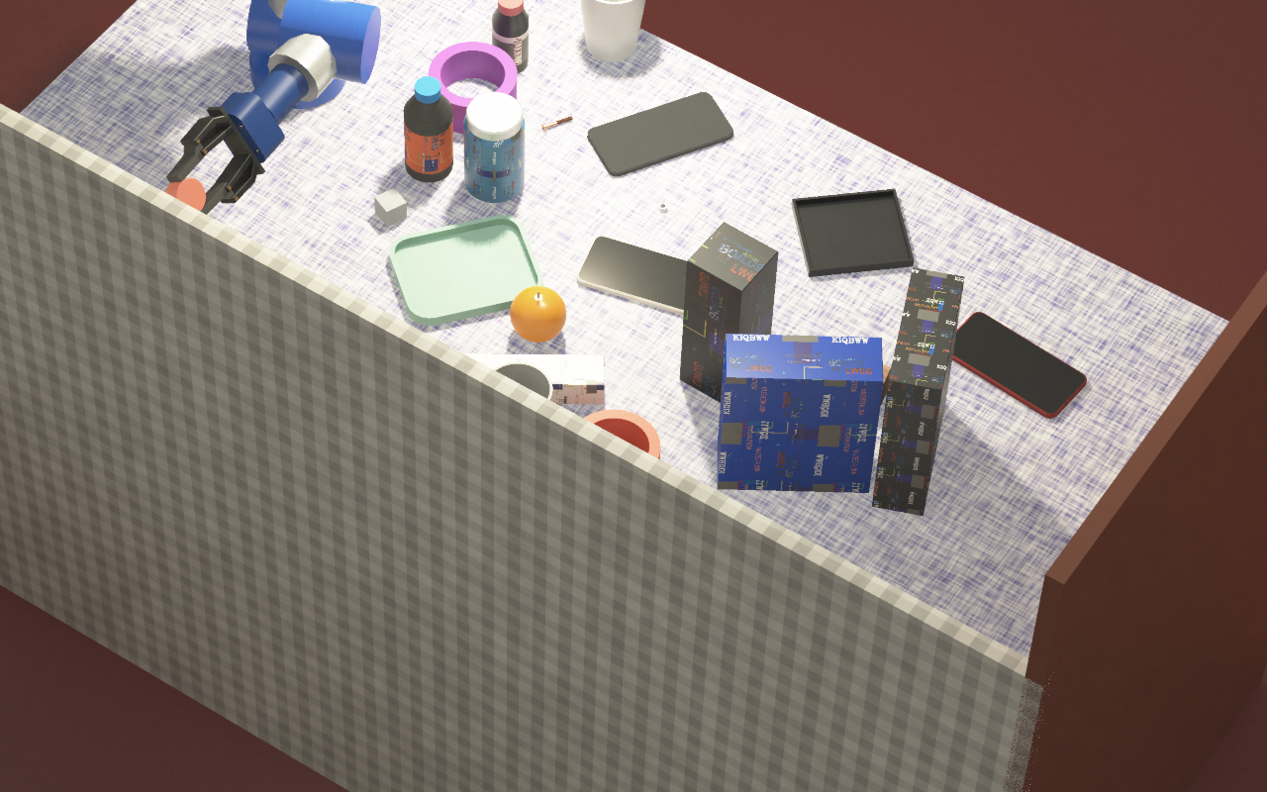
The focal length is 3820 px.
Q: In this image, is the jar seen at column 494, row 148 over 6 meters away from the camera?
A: No.
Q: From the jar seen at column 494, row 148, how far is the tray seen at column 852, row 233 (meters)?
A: About 0.43 meters.
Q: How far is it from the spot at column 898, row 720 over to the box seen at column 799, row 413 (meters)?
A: About 0.40 meters.
